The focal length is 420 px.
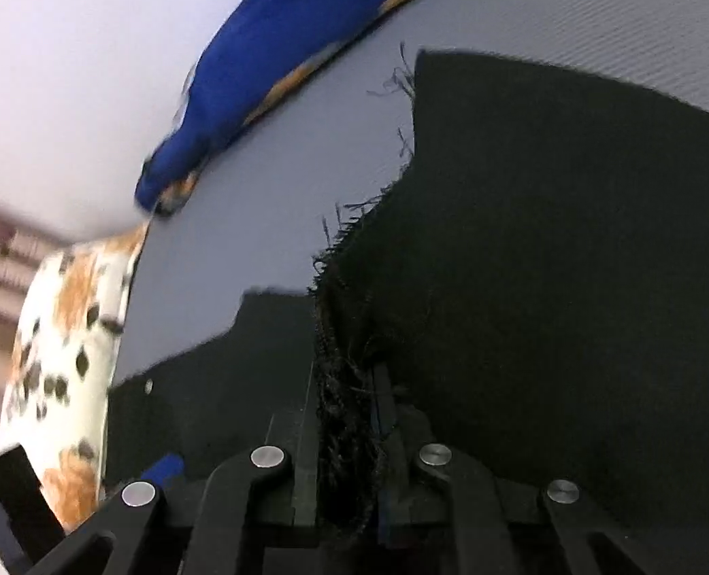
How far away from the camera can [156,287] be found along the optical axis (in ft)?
2.018

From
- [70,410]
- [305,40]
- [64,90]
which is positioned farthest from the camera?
[70,410]

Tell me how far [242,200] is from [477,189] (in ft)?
1.218

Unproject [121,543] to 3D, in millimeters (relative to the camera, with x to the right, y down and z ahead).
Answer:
(-37, 42, 51)

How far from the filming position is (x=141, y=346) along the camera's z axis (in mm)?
587

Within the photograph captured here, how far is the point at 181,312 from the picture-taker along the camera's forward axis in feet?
1.618

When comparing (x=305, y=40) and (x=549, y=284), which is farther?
(x=305, y=40)

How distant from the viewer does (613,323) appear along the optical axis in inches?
4.09

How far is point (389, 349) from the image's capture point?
0.445 feet

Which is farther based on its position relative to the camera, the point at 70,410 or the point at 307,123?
the point at 70,410

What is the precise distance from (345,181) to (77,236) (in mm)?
1061

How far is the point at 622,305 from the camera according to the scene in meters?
0.103

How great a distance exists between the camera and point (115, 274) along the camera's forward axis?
0.741 meters

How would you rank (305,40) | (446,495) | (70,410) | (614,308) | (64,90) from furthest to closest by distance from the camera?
1. (70,410)
2. (64,90)
3. (305,40)
4. (614,308)
5. (446,495)

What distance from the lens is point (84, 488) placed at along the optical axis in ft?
1.919

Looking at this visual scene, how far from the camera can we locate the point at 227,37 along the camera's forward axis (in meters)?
0.408

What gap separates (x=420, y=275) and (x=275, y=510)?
0.301ft

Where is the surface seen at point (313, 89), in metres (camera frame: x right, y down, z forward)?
(-0.045, -0.221, 0.429)

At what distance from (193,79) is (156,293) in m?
0.331

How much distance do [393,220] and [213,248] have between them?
37.4 cm

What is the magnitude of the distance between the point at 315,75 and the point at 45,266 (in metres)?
0.862

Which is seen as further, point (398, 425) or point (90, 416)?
point (90, 416)

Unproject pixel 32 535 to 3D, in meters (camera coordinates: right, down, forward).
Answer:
(-0.203, 0.163, 0.171)
